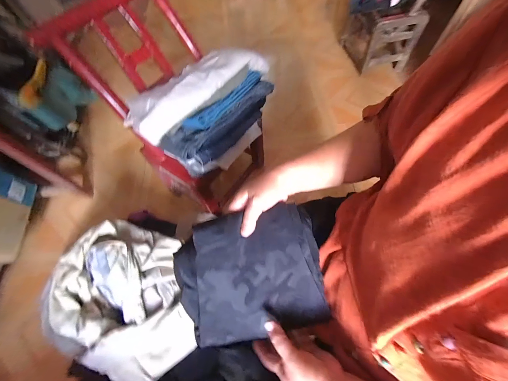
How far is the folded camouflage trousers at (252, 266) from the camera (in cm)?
39.0
